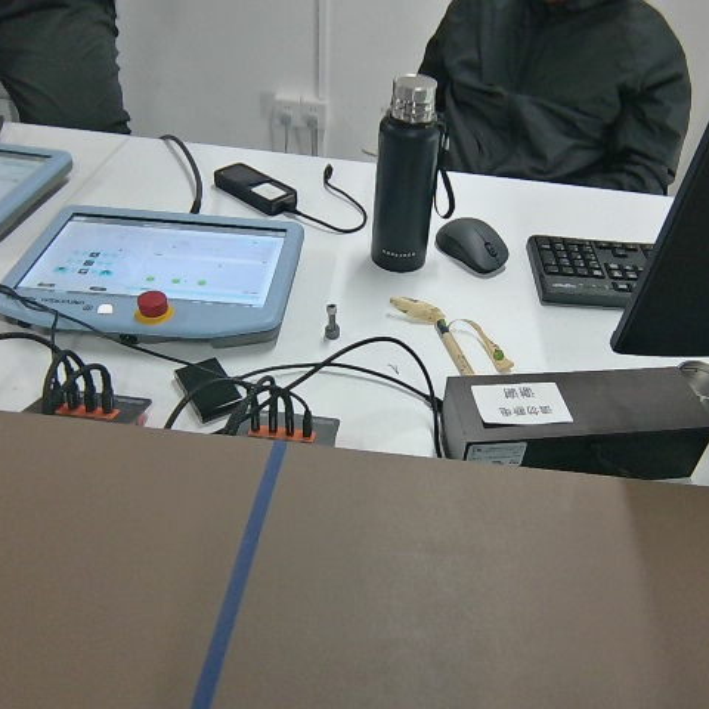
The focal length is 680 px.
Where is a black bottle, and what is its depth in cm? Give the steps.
Location: (408, 136)
Opposite edges: (399, 271), (414, 75)
Span in pixels = sqrt((414 - 399)^2 + (271 - 75)^2) = 197 px
Physical span ≈ 22.8 cm
Depth = focal length * physical span / span in pixels = 680 * 22.8 / 197 = 78.7 cm
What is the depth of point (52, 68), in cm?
119.5
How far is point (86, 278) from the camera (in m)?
0.735
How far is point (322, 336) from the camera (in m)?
0.741
